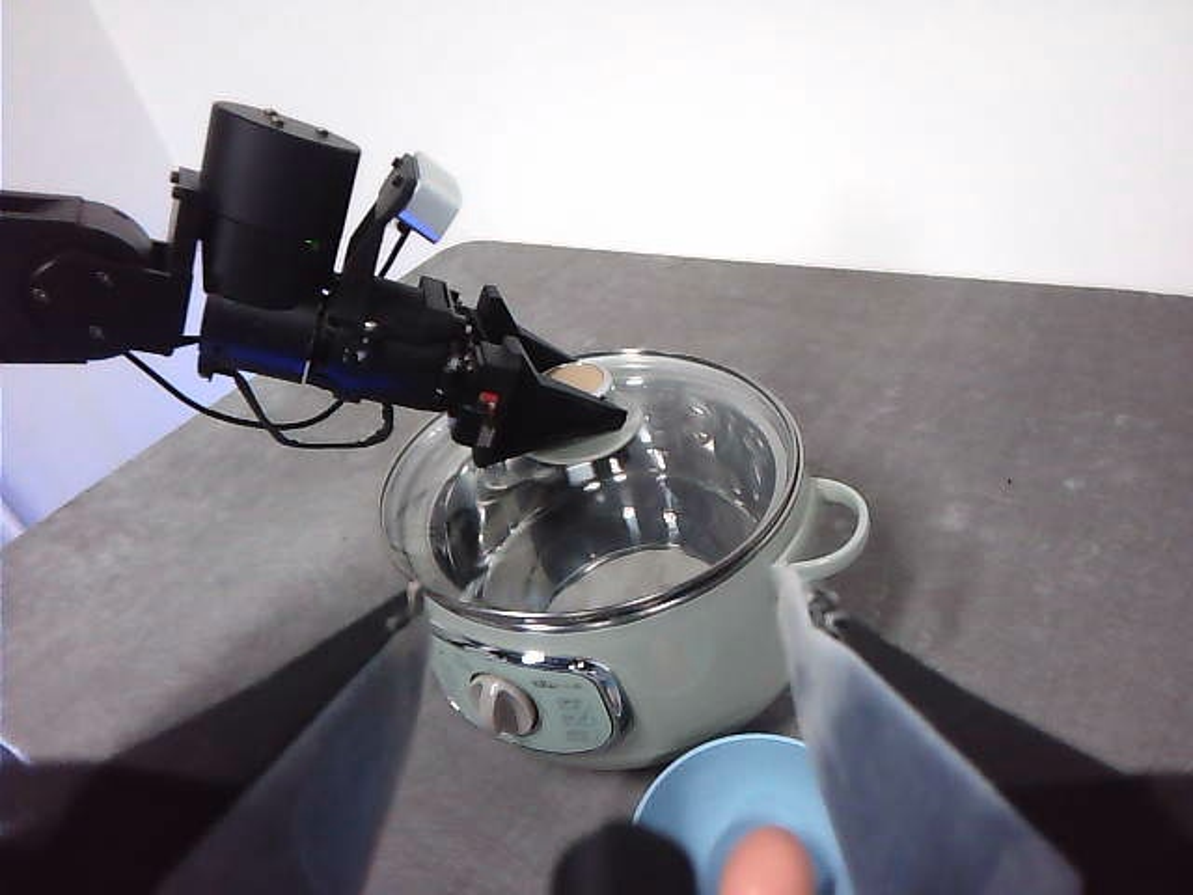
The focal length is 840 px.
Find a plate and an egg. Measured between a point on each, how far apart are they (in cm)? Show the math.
Plate: pixel (699, 800), depth ≈ 41.1 cm
Egg: pixel (768, 862), depth ≈ 37.9 cm
Offset across the image ≈ 3.1 cm
Depth offset = 41.1 − 37.9 = 3.2 cm
Straight-line distance = √(offset across the image² + depth offset²) = √(3.1² + 3.2²) = 4.5 cm
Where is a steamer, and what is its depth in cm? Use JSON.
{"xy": [634, 653], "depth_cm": 39.0}
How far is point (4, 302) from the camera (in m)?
0.314
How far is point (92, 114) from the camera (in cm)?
120.4
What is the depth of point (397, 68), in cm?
100.1
